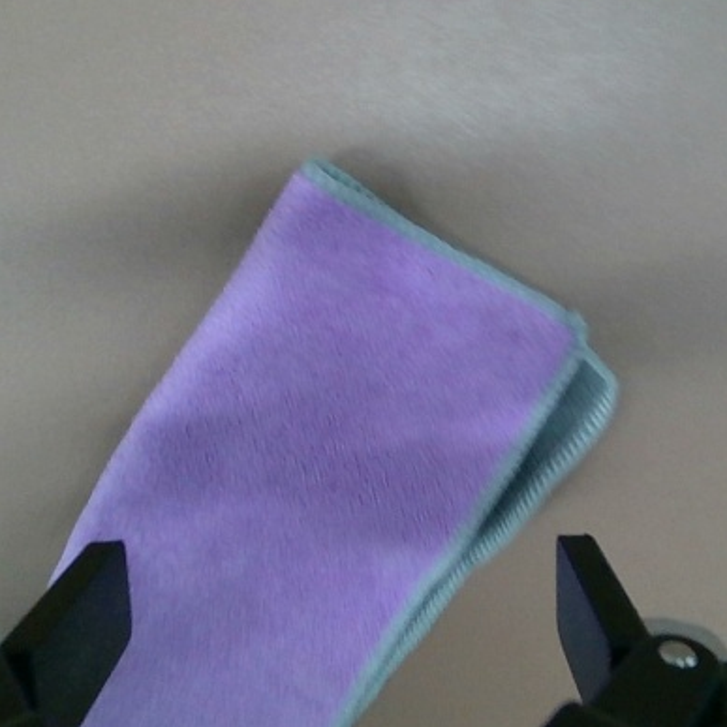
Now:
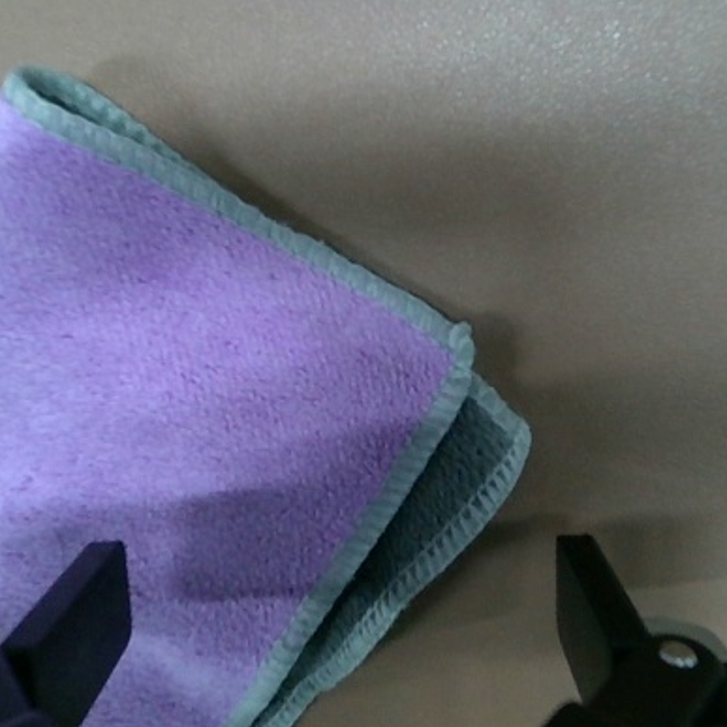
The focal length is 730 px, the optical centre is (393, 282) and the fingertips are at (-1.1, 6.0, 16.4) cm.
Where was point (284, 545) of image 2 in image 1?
[464, 461]
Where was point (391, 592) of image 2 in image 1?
[539, 484]
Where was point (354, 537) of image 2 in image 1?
[511, 451]
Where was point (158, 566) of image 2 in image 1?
[374, 482]
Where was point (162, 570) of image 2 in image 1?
[377, 484]
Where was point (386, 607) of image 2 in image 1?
[535, 494]
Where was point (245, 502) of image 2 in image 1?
[436, 434]
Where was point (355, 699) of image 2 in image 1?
[501, 568]
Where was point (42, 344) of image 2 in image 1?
[313, 334]
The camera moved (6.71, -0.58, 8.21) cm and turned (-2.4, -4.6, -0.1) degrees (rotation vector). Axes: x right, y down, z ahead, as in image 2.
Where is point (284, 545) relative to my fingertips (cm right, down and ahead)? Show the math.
Same point in image 1: (464, 461)
Lens distortion: small
With the camera's turn undone = (464, 461) rotated by (2.4, 4.6, 0.1) degrees = (523, 431)
Shift in x = 523 - 284 = 239 px
Pixels from centre = 523 - 393 = 130 px
Depth = (focal length * move right - pixels from centre * move ahead) / shift = (730 * 6.71 - 130 * 8.21) / 239 = (4898.3 - 1067.3) / 239 = 3831 / 239 = 16.0 cm
Right of the camera = (x - centre x) * depth / focal length = (284 - 393) * 16.0 / 730 = -2.4 cm
Down from the camera = (y - centre y) * depth / focal length = (545 - 282) * 16.0 / 730 = 5.8 cm
Offset = (right, down, depth) - fingertips = (-2.4, 5.8, 16.0) - (-1.1, 6.0, 16.4) = (-1.3, -0.2, -0.4) cm
Would closing now pinch that exact spot? yes
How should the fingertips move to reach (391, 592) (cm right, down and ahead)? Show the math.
Same point in image 1: (539, 484)
Lens distortion: small
With the camera's turn undone = (539, 484) rotated by (2.4, 4.6, 0.1) degrees = (599, 455)
Shift in x = 599 - 391 = 208 px
Pixels from centre = 599 - 393 = 206 px
Depth = (focal length * move right - pixels from centre * move ahead) / shift = (730 * 6.71 - 206 * 8.21) / 208 = (4898.3 - 1691.26) / 208 = 3207.04 / 208 = 15.4 cm
Right of the camera = (x - centre x) * depth / focal length = (391 - 393) * 15.4 / 730 = 0.0 cm
Down from the camera = (y - centre y) * depth / focal length = (592 - 282) * 15.4 / 730 = 6.5 cm
Offset = (right, down, depth) - fingertips = (0.0, 6.5, 15.4) - (-1.1, 6.0, 16.4) = (1.1, 0.5, -1.0) cm
Would closing now pinch that exact spot? yes
